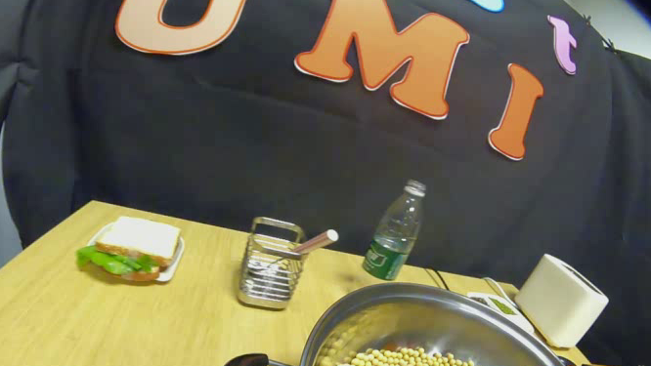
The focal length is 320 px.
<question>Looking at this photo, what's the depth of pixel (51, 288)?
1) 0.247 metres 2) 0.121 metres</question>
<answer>1</answer>
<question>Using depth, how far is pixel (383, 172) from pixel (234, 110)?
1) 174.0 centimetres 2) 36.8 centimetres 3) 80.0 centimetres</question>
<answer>2</answer>
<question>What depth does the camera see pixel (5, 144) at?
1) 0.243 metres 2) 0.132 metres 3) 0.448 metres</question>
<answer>3</answer>
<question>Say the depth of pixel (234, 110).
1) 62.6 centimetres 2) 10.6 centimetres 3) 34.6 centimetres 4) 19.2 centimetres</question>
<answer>1</answer>
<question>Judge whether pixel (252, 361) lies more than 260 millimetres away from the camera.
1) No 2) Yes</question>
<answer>1</answer>
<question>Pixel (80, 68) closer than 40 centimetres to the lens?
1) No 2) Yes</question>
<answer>1</answer>
